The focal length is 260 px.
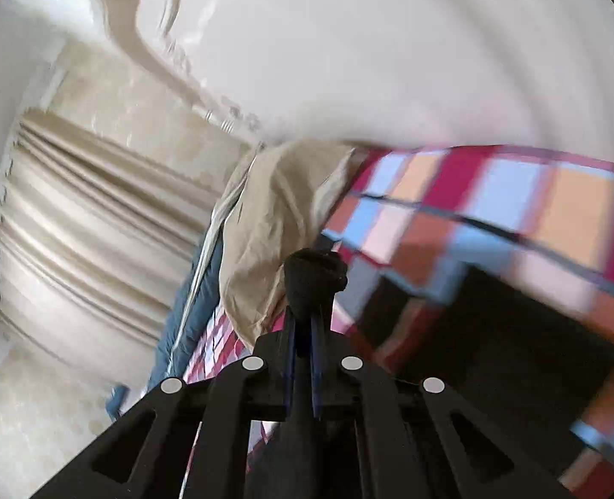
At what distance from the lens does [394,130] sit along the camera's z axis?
1.020 feet

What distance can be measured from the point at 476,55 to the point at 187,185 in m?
1.644

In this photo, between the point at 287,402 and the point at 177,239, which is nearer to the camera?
the point at 287,402

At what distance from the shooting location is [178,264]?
5.228ft

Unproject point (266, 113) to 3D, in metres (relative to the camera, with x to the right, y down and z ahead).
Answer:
(-0.099, -0.338, 0.587)

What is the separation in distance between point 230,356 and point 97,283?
5.268ft

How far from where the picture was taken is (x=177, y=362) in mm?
910

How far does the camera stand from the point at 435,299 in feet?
0.587

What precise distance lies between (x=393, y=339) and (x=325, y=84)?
1.043 feet

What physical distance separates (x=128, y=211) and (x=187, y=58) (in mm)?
1306

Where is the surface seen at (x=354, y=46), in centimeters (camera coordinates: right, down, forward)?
(4.6, -19.4, 19.3)

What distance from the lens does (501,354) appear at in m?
0.112

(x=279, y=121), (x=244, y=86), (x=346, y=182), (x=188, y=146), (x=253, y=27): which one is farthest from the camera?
(x=188, y=146)

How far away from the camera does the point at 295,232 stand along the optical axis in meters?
0.410

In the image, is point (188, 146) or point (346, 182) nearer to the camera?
point (346, 182)

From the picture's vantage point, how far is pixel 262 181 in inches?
16.14

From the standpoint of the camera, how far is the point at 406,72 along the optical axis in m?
0.188

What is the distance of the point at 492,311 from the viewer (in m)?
0.131

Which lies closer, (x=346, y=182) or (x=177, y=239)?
(x=346, y=182)

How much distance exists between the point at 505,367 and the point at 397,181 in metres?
0.242

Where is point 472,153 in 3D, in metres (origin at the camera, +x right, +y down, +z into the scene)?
(0.161, -0.092, 0.204)

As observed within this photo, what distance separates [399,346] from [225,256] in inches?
16.39

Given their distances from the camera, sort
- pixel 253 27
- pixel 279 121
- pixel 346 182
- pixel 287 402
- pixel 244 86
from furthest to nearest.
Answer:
pixel 279 121, pixel 244 86, pixel 346 182, pixel 253 27, pixel 287 402
